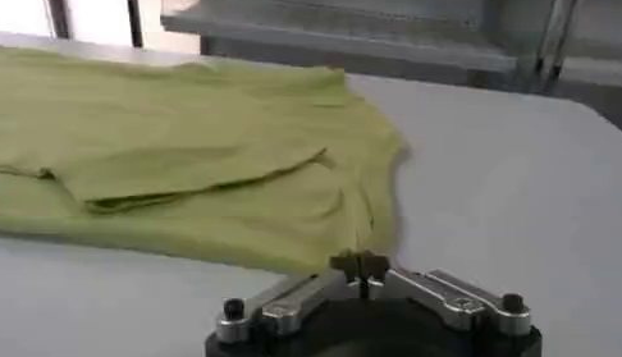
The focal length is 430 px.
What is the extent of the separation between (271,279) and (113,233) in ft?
0.30

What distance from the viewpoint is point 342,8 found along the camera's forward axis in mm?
1363

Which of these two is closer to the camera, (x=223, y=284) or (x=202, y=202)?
(x=223, y=284)

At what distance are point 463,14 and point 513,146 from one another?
110.0 cm

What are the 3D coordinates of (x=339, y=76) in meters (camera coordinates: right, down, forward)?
(0.034, -0.120, 0.493)

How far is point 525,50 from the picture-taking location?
100.8 cm

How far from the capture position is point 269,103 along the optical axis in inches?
17.44

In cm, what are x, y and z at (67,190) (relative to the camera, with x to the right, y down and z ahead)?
(-15.2, 0.7, 27.8)

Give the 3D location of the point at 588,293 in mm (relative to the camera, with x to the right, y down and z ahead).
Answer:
(153, 64, 220)

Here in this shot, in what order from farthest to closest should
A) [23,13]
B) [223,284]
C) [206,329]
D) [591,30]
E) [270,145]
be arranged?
[23,13], [591,30], [270,145], [223,284], [206,329]

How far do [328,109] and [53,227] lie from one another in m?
0.27

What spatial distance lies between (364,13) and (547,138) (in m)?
1.05

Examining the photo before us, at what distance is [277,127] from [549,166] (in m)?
0.25

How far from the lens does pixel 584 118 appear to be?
1.583ft

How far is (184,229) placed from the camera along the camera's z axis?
0.25m

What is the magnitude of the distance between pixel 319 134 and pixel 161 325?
0.737 feet

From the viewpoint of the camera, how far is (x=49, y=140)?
335 millimetres

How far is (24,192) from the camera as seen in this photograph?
0.896ft

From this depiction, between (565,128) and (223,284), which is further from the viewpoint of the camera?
(565,128)

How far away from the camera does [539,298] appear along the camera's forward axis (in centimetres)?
21.6

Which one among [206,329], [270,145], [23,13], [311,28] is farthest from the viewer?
[23,13]

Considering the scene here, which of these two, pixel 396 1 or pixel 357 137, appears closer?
pixel 357 137

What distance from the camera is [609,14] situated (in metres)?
1.25
